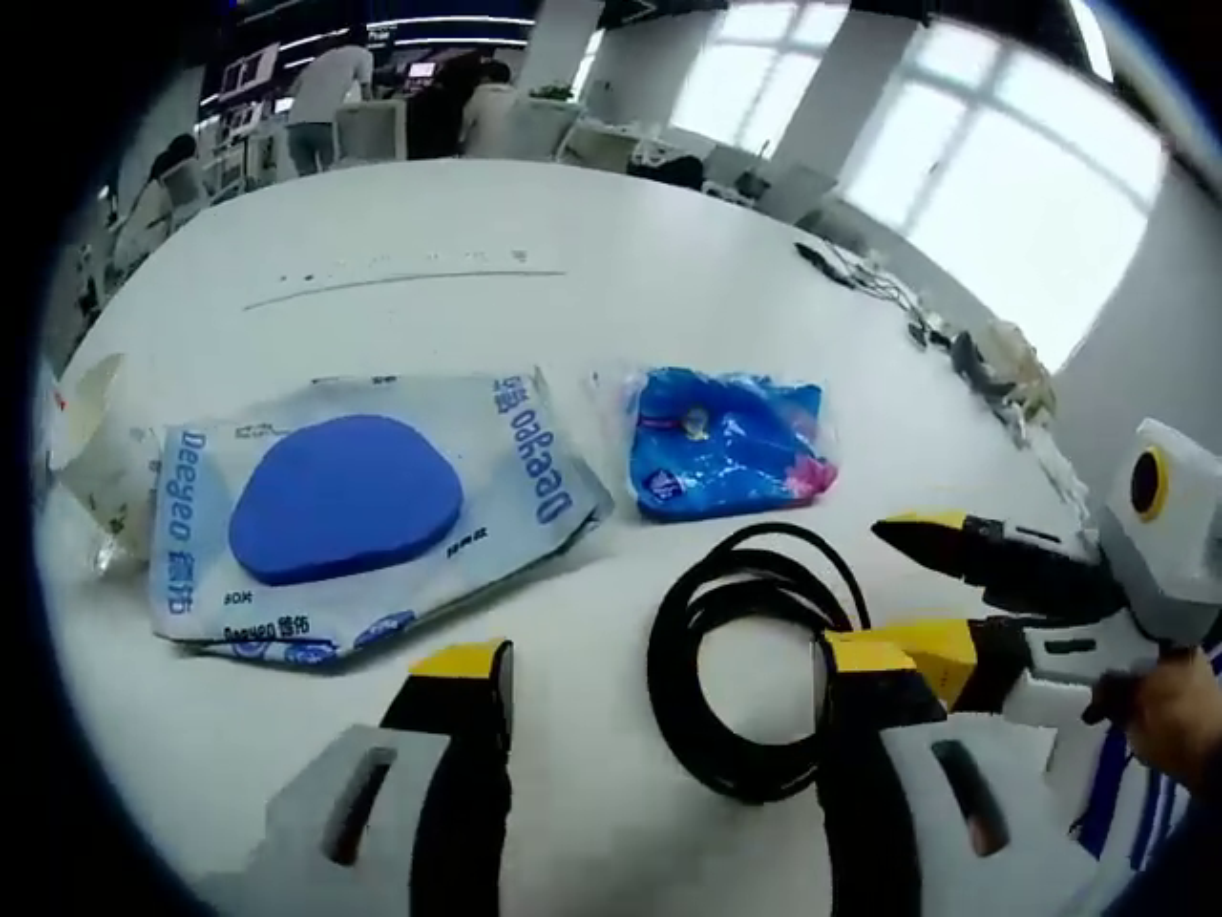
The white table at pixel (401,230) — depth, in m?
about 0.302 m
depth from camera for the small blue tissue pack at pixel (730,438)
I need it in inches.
about 8.8 in
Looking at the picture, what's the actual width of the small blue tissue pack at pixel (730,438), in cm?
about 7.7 cm
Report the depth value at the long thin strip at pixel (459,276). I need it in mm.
about 270 mm
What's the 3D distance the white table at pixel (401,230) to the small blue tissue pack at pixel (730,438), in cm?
about 38.8 cm
